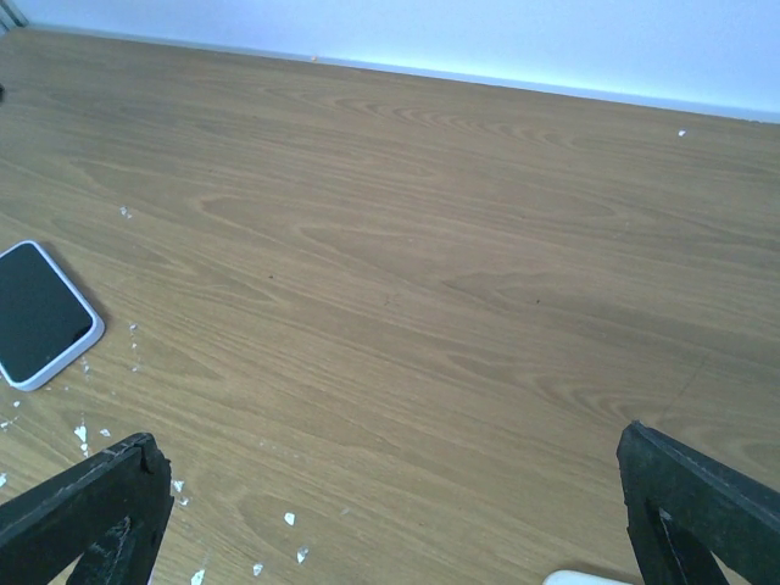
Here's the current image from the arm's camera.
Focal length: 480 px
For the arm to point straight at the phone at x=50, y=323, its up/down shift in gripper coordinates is 11.7cm down.
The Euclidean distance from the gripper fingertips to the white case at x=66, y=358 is 36.8cm.
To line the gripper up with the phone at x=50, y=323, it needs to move 27.5cm to the left.
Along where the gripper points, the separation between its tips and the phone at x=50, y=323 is 25.9cm.
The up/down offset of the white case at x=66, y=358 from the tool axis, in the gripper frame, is 13.4cm down.
